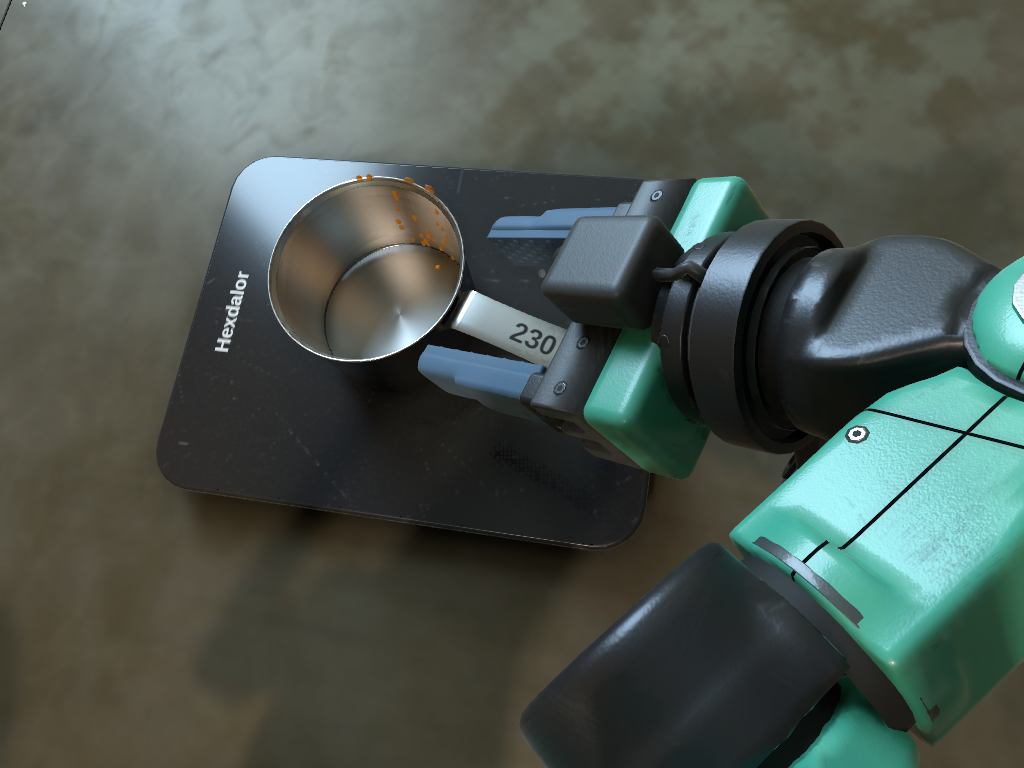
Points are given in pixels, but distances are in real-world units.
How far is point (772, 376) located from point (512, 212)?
0.693 feet

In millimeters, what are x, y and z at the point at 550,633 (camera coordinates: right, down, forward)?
(16, 103, 327)

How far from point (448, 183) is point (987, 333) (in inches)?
10.81

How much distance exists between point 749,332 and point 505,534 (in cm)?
17.1

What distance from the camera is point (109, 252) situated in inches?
16.41

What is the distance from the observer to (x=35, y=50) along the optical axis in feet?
1.535

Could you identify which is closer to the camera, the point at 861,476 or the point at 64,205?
the point at 861,476

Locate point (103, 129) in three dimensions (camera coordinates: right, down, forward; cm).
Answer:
(-22.7, -14.1, 44.2)

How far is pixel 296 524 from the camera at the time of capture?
1.172 feet

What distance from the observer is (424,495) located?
0.334 meters

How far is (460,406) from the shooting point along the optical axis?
1.128 feet

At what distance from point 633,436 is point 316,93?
0.316 m

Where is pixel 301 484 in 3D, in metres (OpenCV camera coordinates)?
(-0.091, 0.043, 0.344)

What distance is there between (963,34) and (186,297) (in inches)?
15.80

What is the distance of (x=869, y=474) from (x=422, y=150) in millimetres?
318

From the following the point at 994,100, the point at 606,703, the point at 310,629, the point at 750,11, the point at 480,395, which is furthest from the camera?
the point at 750,11

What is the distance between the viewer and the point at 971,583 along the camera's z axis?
12.1 cm

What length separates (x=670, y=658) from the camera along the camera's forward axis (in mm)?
122

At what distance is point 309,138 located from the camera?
420mm

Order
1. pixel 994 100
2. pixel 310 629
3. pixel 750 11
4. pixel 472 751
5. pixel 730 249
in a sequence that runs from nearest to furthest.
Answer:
1. pixel 730 249
2. pixel 472 751
3. pixel 310 629
4. pixel 994 100
5. pixel 750 11

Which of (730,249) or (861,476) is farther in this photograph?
(730,249)

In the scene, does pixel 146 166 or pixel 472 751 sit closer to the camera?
pixel 472 751

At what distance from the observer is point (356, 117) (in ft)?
1.378
